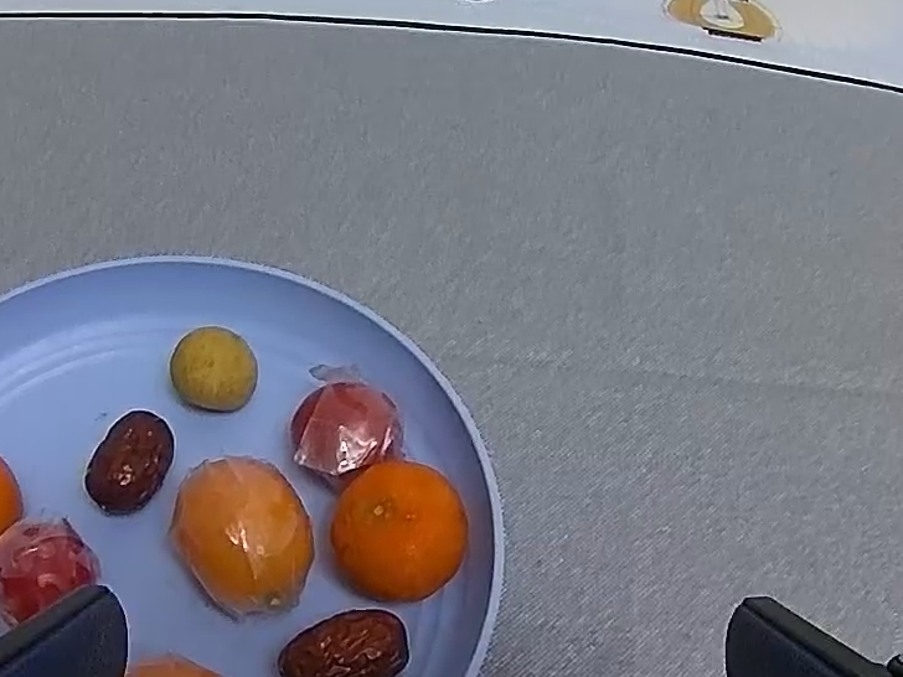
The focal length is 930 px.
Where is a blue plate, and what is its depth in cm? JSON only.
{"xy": [32, 376], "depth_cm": 28.7}
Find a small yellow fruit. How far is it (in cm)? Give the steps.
Position in the image: (211, 365)
Edges: (170, 368), (257, 368)
Apparent size = 257 - 170 = 87 px
Physical size ≈ 2.7 cm
Distance from the camera = focal length · physical size / apparent size = 930 · 2.7 / 87 = 28.9 cm
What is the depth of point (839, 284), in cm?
34.0
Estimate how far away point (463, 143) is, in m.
0.384
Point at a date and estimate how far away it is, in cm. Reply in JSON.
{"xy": [356, 650], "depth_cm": 22.4}
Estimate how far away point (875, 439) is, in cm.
29.3
